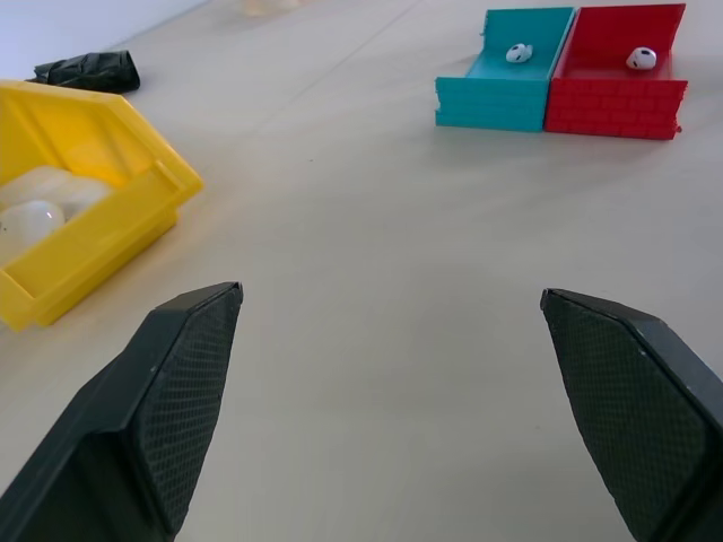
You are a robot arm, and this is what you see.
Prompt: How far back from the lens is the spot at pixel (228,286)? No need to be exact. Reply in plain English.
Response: The spot at pixel (228,286) sits 0.09 meters from the camera.

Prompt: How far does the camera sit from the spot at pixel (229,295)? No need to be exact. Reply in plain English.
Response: The photo places the spot at pixel (229,295) at a depth of 0.09 meters.

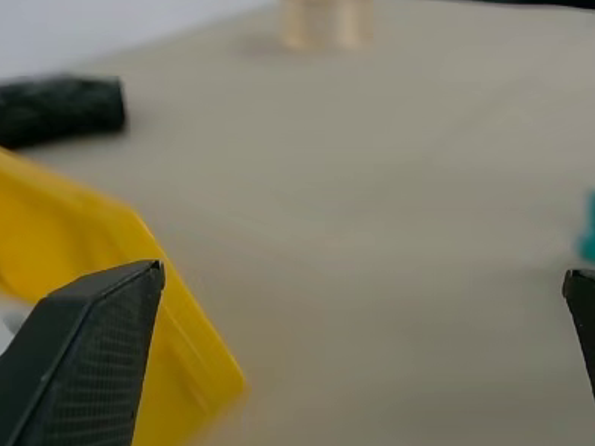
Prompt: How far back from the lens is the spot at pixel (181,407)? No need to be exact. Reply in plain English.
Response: The spot at pixel (181,407) sits 0.20 meters from the camera.

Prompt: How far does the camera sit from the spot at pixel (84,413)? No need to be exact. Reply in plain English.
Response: The photo places the spot at pixel (84,413) at a depth of 0.07 meters.

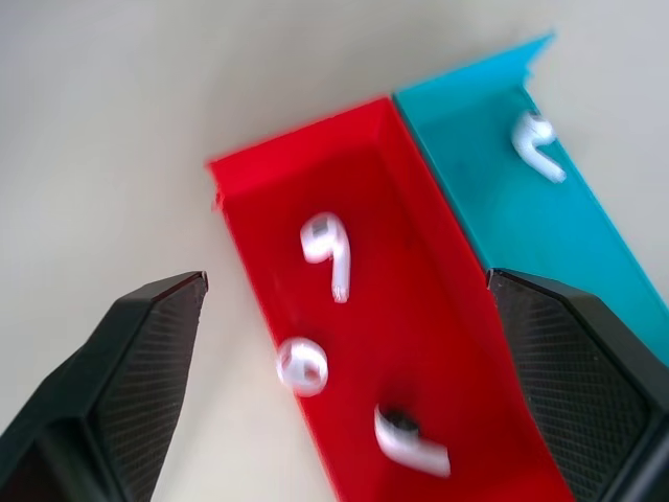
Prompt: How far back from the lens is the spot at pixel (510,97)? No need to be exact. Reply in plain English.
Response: The spot at pixel (510,97) sits 0.32 meters from the camera.

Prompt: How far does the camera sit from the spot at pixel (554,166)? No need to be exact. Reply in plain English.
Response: The photo places the spot at pixel (554,166) at a depth of 0.30 meters.

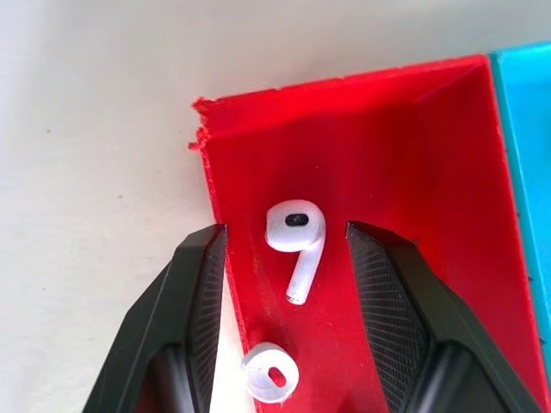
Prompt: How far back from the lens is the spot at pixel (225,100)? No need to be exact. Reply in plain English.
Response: The spot at pixel (225,100) sits 0.09 meters from the camera.

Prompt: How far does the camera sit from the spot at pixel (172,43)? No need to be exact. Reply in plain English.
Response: The photo places the spot at pixel (172,43) at a depth of 0.12 meters.

